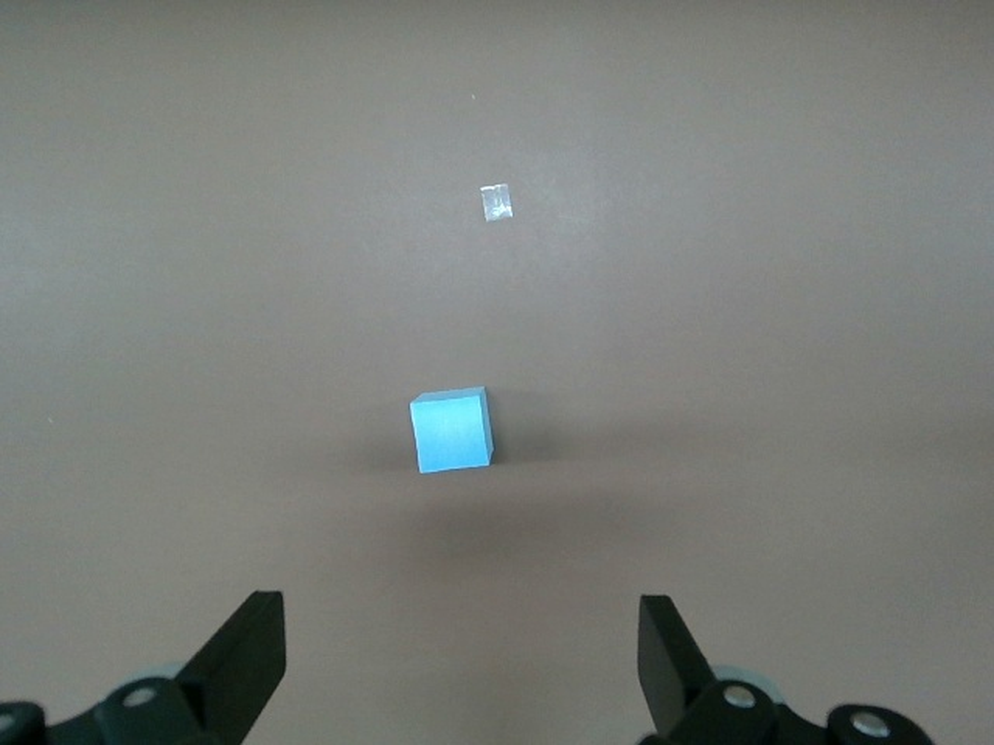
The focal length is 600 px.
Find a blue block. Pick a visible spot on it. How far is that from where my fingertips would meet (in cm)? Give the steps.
Where the fingertips would meet: pixel (464, 606), depth ≈ 16.4 cm
Blue block: pixel (451, 419), depth ≈ 49.2 cm
Ahead = object depth - fingertip depth = 49.2 - 16.4 = 32.8 cm
Right of the fingertips ≈ -3.1 cm
Down from the fingertips ≈ -2.9 cm
Distance = √(ahead² + right² + down²) = √(32.8² + (-3.1)² + (-2.9)²) = 33.1 cm
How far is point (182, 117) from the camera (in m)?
0.525
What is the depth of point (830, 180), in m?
0.513
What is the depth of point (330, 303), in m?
0.549
